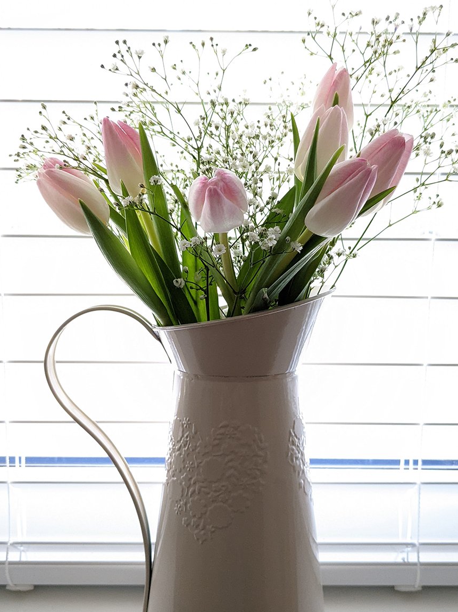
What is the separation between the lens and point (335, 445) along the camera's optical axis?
0.80m

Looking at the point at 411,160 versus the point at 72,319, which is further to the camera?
the point at 411,160

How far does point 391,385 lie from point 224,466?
0.33 metres

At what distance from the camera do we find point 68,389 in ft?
2.63

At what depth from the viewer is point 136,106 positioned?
60cm

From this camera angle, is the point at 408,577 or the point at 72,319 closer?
the point at 72,319

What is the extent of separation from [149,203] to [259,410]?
20 cm

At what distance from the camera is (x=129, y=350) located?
785mm

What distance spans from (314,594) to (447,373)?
0.34 metres

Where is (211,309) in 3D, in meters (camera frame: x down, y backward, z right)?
(0.00, -0.55, -0.02)

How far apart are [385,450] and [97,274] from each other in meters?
0.42

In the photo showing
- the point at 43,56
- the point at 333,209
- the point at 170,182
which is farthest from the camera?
the point at 43,56

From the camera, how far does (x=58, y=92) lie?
2.44 ft

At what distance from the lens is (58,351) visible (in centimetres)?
79

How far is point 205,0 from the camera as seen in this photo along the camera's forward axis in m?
0.73

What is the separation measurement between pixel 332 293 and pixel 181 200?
0.51ft

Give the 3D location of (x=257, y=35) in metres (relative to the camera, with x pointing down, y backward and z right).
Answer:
(-0.31, -0.73, 0.03)

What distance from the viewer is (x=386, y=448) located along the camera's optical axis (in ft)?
2.63

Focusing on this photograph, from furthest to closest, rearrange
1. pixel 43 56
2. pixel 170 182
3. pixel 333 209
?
pixel 43 56 > pixel 170 182 > pixel 333 209

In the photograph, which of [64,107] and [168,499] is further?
[64,107]

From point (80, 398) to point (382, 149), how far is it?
1.61 ft

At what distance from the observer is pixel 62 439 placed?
79 centimetres

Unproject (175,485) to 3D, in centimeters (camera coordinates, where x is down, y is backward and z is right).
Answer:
(16, -58, -5)
